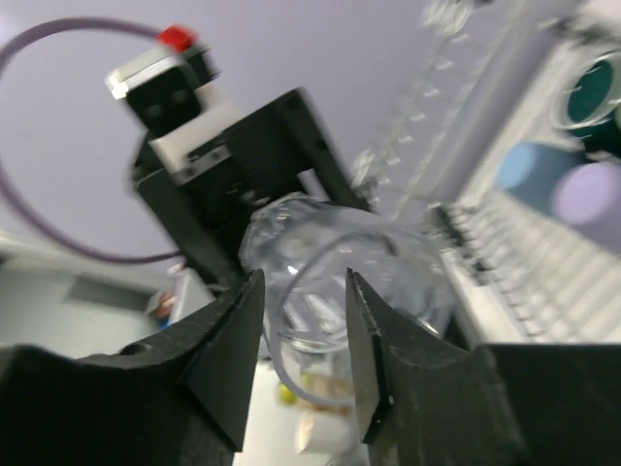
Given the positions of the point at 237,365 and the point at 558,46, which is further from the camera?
the point at 558,46

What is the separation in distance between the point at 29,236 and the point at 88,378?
0.939 meters

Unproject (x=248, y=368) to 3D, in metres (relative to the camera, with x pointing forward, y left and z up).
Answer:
(0.113, 0.021, -0.041)

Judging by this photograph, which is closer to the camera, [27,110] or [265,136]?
[265,136]

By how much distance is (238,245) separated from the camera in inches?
9.98

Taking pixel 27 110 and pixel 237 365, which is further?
pixel 27 110

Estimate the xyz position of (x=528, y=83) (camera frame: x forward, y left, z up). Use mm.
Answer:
(596, -332, 233)

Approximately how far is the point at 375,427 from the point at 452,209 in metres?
0.646

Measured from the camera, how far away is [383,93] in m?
0.672

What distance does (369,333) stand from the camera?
0.084 m

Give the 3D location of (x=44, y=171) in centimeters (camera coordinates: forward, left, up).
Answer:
(70.9, 51.5, 11.2)

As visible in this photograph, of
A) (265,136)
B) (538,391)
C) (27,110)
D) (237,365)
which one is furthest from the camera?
(27,110)

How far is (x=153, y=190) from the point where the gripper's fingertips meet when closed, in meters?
0.125

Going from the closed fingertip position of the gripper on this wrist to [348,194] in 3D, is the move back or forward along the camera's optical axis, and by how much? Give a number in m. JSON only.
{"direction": "forward", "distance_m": 0.068}

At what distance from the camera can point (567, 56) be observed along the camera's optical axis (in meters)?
0.530

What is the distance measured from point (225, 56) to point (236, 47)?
2.4cm

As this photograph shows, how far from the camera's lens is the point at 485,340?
567 millimetres

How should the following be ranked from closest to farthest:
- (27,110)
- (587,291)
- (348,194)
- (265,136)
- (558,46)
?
(348,194) < (265,136) < (587,291) < (558,46) < (27,110)

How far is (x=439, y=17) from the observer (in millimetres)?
425

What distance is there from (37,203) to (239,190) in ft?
2.284

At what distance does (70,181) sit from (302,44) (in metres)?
0.505

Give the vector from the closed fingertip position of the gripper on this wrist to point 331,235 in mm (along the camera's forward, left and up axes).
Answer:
(5, -11, 17)

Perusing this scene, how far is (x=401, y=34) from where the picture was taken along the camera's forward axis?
2.039 feet

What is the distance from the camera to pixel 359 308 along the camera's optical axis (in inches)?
4.07

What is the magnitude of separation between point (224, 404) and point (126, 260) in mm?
826

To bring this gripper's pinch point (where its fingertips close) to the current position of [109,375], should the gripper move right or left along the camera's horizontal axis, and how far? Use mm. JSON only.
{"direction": "left", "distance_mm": 19}

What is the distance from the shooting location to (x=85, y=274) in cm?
86.4
